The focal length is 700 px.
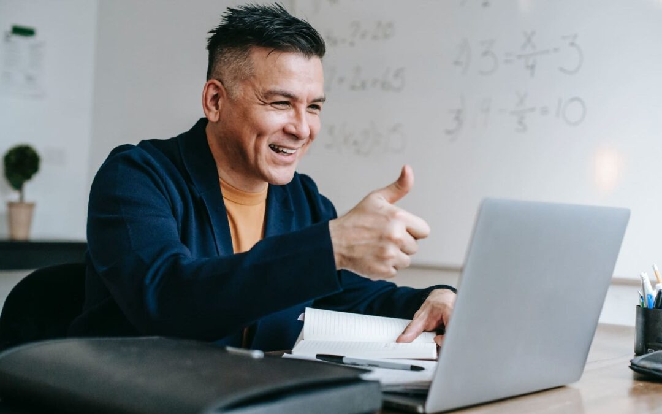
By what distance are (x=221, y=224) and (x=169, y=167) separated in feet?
0.47

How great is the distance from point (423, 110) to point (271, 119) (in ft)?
3.81

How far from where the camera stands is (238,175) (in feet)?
4.77

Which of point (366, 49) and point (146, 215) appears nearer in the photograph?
point (146, 215)

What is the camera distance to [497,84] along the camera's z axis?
7.55ft

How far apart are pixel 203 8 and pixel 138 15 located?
1.16 feet

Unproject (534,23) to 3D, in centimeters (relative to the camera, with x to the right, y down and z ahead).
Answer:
(65, -59, 223)

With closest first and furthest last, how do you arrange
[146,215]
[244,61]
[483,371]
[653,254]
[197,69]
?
[483,371]
[146,215]
[244,61]
[653,254]
[197,69]

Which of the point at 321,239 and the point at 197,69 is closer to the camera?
the point at 321,239

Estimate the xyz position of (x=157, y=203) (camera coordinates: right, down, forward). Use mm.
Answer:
(-281, -5, 1133)

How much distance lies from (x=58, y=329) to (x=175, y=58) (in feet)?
6.81

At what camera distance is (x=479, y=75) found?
2338 millimetres

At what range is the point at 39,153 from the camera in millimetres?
3096

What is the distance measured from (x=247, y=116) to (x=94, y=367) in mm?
852

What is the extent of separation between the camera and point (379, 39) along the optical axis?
2570 millimetres

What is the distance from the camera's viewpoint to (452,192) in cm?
238

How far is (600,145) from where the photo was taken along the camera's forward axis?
2111 mm

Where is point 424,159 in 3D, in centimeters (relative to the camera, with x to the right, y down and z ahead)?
(33, -17, 245)

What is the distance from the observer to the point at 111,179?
1146 millimetres

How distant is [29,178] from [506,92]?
1970 mm

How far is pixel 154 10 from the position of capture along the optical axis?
10.4ft

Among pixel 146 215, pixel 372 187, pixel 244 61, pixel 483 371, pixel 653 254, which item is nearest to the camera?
pixel 483 371
